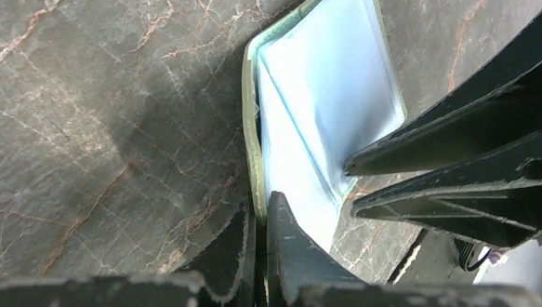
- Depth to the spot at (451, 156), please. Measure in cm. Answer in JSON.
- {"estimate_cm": 19.9}
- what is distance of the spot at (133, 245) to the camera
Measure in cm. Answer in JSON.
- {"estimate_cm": 13.9}
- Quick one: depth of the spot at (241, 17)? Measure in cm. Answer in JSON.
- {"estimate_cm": 16.0}
